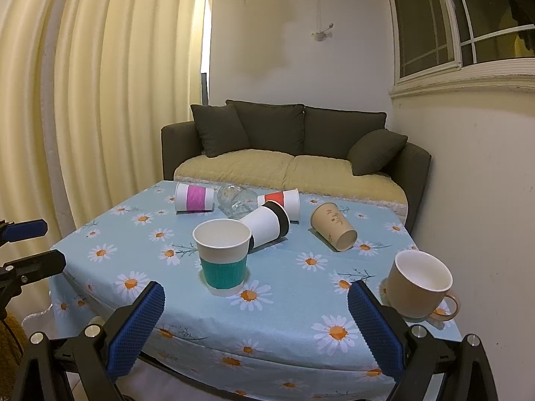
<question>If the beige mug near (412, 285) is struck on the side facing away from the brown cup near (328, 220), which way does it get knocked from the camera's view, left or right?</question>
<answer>left</answer>
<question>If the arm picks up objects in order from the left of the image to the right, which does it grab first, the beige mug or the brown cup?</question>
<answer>the brown cup</answer>
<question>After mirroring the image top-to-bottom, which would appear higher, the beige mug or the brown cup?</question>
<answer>the beige mug</answer>
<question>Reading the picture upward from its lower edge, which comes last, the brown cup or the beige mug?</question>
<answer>the brown cup</answer>
